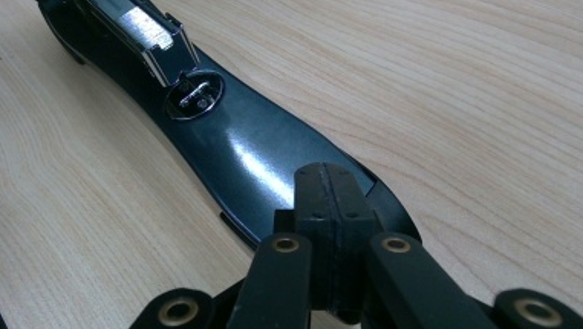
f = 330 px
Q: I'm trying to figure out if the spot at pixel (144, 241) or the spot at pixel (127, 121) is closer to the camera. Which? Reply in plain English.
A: I'd say the spot at pixel (144, 241).
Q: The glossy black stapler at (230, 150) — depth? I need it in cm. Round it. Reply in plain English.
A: Somewhere near 13 cm.
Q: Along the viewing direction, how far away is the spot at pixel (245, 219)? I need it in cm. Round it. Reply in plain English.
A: That's 12 cm.
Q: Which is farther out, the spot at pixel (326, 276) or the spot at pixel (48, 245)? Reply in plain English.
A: Farther: the spot at pixel (48, 245)
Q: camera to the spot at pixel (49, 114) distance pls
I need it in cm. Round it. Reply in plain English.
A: Roughly 17 cm.
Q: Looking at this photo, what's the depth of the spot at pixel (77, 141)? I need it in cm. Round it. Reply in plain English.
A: I'd estimate 16 cm.
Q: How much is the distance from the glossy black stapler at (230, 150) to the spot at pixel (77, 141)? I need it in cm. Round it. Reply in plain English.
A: It's about 9 cm.
